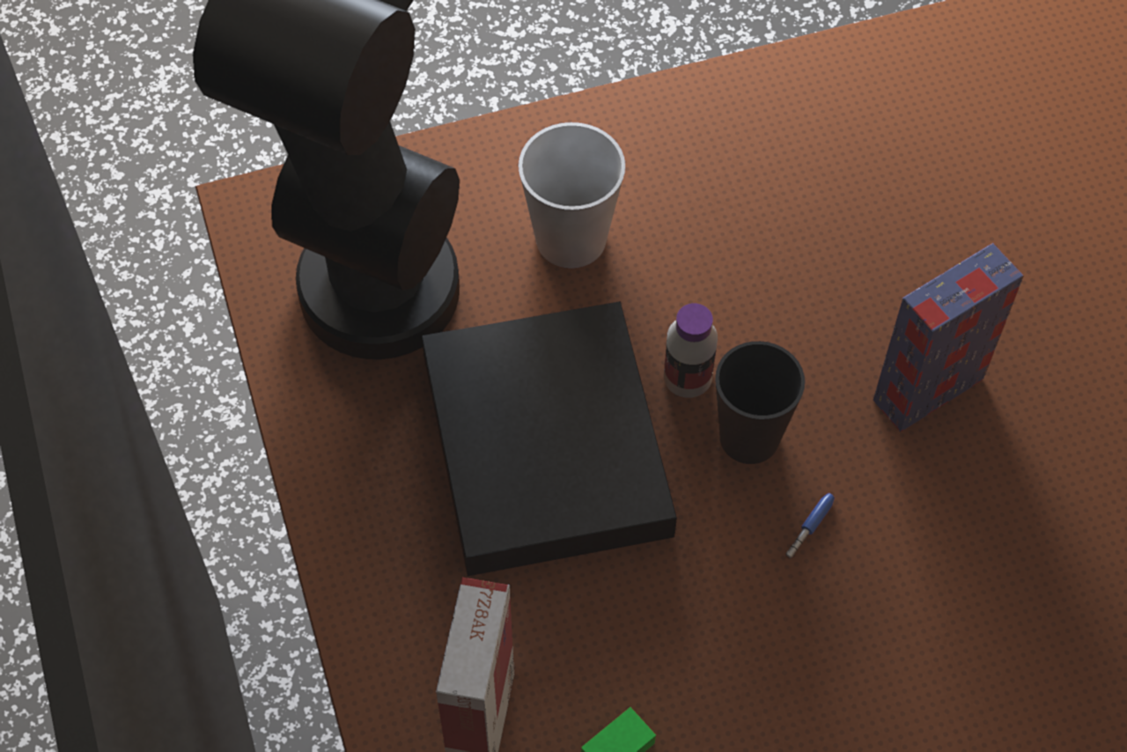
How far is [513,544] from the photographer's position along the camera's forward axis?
5.123 ft

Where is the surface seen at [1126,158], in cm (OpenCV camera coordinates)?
(52.5, -20.2, 180.1)

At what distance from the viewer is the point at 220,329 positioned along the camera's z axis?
2.778m

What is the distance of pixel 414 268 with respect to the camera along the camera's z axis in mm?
1596

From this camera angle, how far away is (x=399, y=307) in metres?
1.677

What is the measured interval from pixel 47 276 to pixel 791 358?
1.937ft

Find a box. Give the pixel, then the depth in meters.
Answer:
(476, 668), 1.360 meters

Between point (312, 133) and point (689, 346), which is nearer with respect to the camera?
point (312, 133)

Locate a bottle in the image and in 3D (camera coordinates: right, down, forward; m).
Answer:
(690,351), at (0.106, -0.020, 1.611)

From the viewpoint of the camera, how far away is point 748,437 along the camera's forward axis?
1587mm

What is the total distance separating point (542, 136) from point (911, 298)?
36.1 centimetres

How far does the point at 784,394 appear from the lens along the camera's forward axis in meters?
1.615

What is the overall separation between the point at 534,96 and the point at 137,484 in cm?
141.2

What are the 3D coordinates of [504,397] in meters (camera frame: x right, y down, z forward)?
(-0.049, 0.018, 1.629)

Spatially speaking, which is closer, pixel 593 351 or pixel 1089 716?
pixel 1089 716

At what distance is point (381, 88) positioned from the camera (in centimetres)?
136.9

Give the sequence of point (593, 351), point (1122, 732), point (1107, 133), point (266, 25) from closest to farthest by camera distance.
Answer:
point (266, 25) → point (1122, 732) → point (593, 351) → point (1107, 133)

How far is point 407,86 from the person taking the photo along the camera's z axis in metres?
2.997

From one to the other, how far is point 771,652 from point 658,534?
0.134 metres
